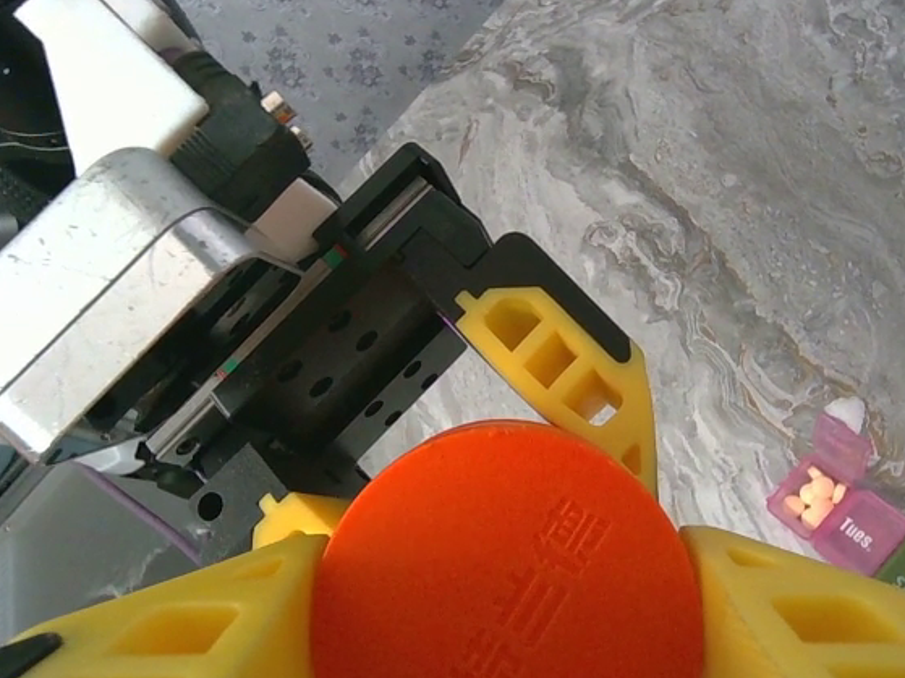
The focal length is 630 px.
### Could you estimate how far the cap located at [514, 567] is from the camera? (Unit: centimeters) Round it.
8 cm

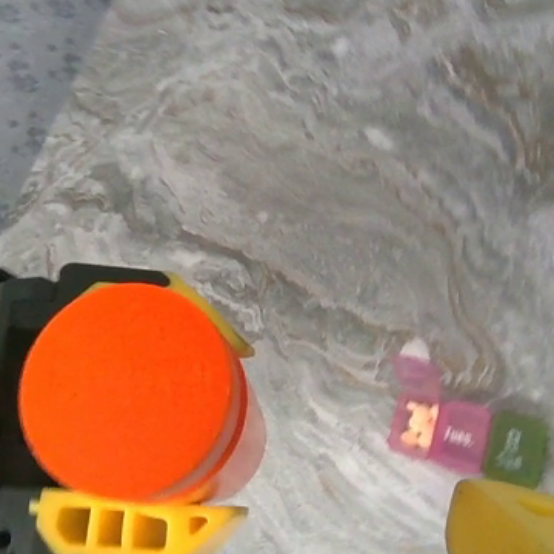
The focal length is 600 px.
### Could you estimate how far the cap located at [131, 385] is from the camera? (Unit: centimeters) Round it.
13 cm

